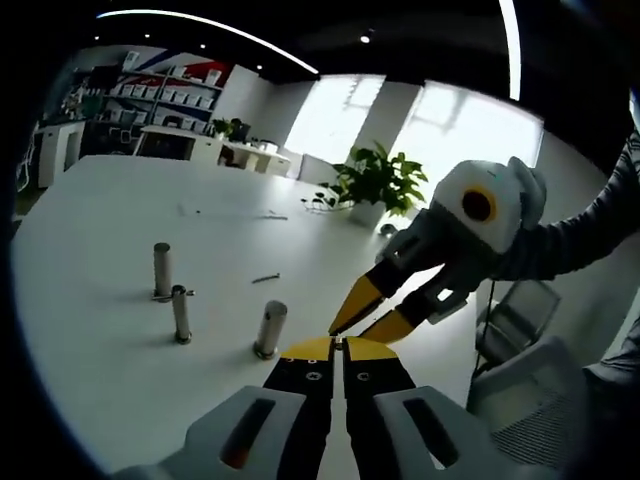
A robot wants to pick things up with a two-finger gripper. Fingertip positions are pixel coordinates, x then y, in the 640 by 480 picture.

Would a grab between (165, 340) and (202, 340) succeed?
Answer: No

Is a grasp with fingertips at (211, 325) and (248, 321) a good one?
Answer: No

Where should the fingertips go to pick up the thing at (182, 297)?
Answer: [[165, 315], [202, 313]]

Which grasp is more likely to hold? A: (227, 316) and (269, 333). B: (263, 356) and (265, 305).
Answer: B

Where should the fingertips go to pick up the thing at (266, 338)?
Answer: [[248, 322], [291, 338]]

